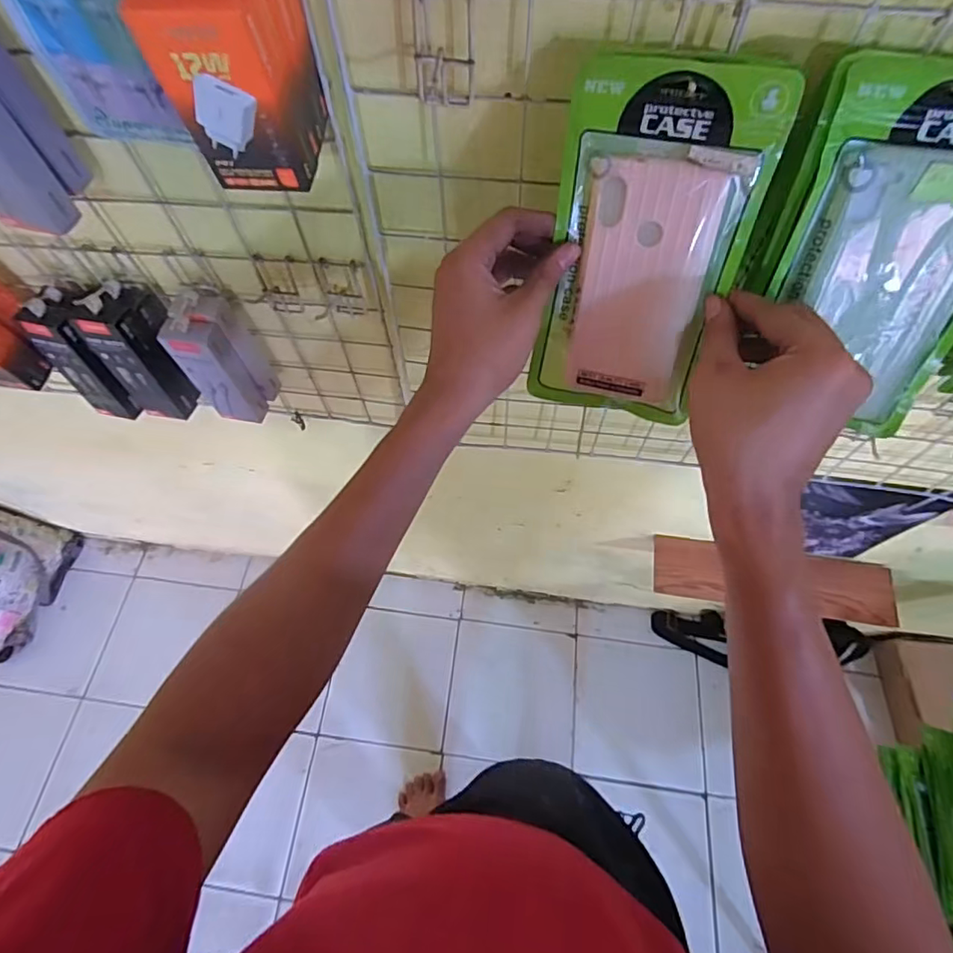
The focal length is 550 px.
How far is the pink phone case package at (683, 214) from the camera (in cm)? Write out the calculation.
Edges: (709, 53), (639, 417)
Physical size ≈ 22.5 cm
Apparent size = √((709 - 639)² + (417 - 53)²) = 371 px
Depth = focal length · physical size / apparent size = 550 · 22.5 / 371 = 33.4 cm
